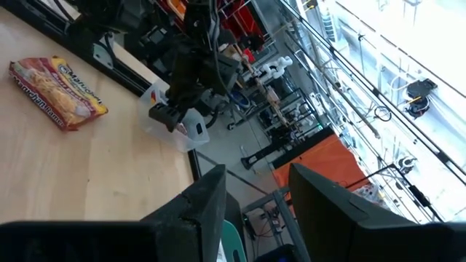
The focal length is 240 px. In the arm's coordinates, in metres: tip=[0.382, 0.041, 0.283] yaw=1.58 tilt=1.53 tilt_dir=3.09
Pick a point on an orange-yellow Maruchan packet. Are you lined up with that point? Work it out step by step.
Orange-yellow Maruchan packet: pixel (44, 76)
Where the gripper would land if lowered vertically: below the image
Error right in the image ≈ -0.179 m
Error up in the image ≈ 0.276 m
Image right, in the arm's axes = (cos(yaw), sin(yaw)) = (cos(1.58), sin(1.58)) = (-0.009, 1.000)
Image up, in the arm's axes = (-sin(yaw), cos(yaw)) = (-1.000, -0.009)
Move = error right * image right + error up * image up = -0.179 * (-0.009, 1.000) + 0.276 * (-1.000, -0.009) = (-0.274, -0.181) m
Goal = tip + move = (0.382, 0.041) + (-0.274, -0.181) = (0.108, -0.140) m
Length of the move = sqrt((-0.274)^2 + (-0.181)^2) = 0.328 m
Lined up (within 0.02 m)? 0.328 >= 0.02, so no
